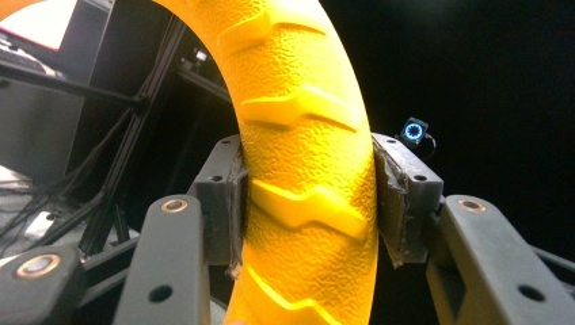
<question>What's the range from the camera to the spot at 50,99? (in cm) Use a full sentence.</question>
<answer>The depth of the spot at 50,99 is 148.5cm.</answer>
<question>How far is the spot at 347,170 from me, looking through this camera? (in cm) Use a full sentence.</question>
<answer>From the viewpoint of this photo, the spot at 347,170 is 8.7cm away.</answer>
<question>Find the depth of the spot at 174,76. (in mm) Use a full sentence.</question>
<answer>The distance from the camera to the spot at 174,76 is 1371mm.</answer>
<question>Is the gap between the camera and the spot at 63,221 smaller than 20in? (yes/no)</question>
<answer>No.</answer>
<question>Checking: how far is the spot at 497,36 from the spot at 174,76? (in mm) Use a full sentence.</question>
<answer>The spot at 174,76 lies at a distance from the spot at 497,36 of about 1266mm.</answer>
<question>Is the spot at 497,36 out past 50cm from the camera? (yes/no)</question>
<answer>Yes.</answer>
